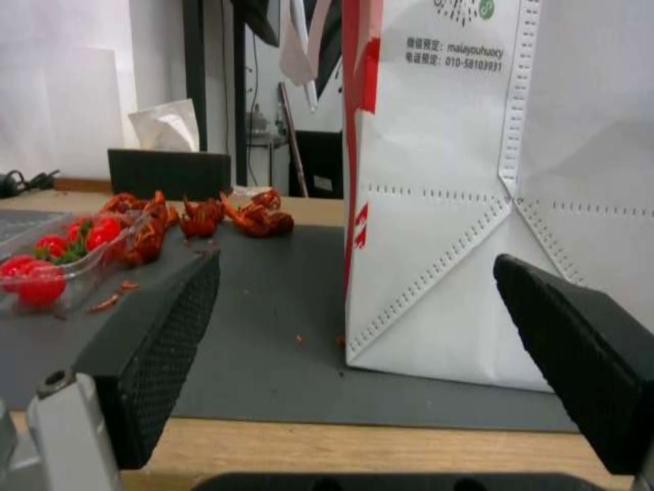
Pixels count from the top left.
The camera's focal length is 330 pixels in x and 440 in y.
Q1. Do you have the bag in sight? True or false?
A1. True.

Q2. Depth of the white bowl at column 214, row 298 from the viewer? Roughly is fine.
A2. The camera can't see the white bowl from here.

